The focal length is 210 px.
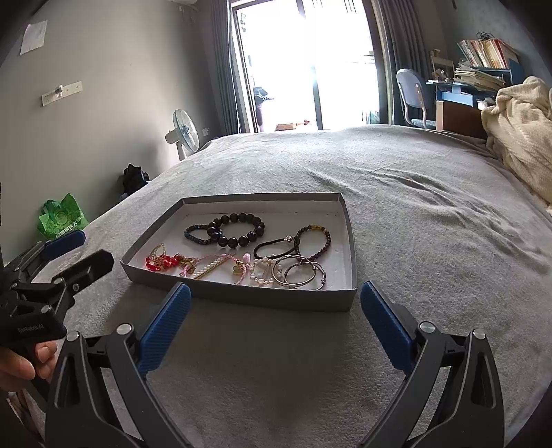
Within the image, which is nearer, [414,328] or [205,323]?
[414,328]

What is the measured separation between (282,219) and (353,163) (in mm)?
307

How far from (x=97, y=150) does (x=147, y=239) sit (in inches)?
55.89

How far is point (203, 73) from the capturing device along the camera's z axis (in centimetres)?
199.4

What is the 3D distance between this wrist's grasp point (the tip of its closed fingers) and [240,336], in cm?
9.1

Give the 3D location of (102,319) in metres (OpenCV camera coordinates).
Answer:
(-0.224, 0.123, 0.190)

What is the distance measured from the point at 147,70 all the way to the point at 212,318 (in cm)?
212.0

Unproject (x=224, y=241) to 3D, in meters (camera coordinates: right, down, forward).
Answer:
(-0.069, 0.021, 0.295)

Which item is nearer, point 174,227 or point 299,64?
point 174,227

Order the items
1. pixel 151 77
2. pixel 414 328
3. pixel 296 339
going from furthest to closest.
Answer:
pixel 151 77
pixel 296 339
pixel 414 328

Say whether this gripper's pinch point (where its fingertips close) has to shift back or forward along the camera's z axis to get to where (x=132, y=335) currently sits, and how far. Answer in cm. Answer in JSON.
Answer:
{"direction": "back", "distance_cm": 6.8}

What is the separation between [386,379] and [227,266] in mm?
222

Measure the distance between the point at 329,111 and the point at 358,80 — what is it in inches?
22.74

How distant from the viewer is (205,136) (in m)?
2.246

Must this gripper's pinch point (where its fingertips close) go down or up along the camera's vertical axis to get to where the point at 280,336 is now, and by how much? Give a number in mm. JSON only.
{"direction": "down", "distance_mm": 65}

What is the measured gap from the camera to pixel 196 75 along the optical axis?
1905mm

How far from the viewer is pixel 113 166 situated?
1223mm

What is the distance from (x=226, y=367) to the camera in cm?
15.3

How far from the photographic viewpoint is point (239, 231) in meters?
0.329

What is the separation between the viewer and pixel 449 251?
0.215m

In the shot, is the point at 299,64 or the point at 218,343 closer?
the point at 218,343

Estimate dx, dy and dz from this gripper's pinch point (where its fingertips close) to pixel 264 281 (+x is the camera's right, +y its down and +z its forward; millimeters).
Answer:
(-11, 26, 107)

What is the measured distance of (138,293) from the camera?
234 millimetres

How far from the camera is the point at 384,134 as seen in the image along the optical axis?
0.752m

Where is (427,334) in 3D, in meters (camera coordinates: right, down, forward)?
(0.059, 0.041, 0.058)

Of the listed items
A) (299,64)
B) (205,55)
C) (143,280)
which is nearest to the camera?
(143,280)

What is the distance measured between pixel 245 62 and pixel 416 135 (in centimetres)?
239.4
